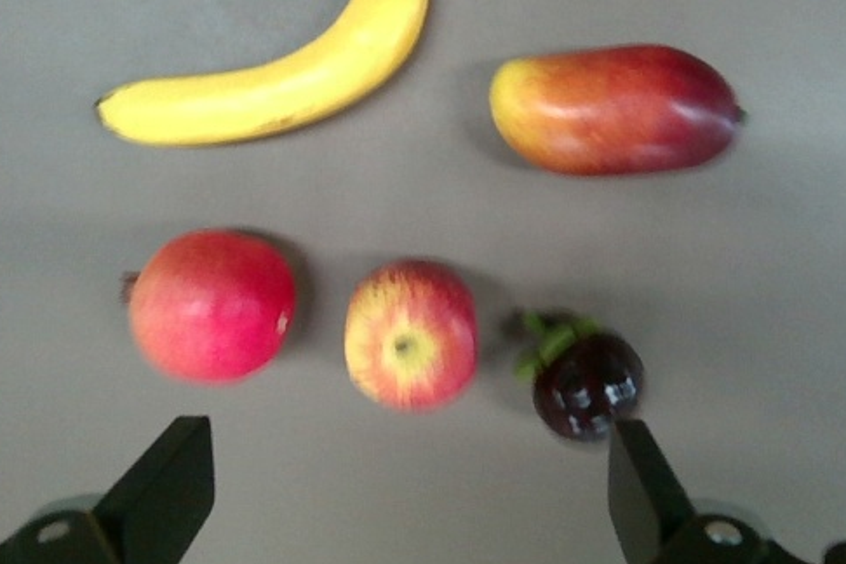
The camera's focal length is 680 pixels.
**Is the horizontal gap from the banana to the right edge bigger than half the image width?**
yes

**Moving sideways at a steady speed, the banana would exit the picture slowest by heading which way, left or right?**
right

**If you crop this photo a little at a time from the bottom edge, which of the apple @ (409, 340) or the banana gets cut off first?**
the apple

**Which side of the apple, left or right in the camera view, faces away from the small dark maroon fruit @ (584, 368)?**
left

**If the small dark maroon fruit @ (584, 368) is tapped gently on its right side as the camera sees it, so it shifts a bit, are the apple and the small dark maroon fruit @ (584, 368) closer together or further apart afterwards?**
closer together

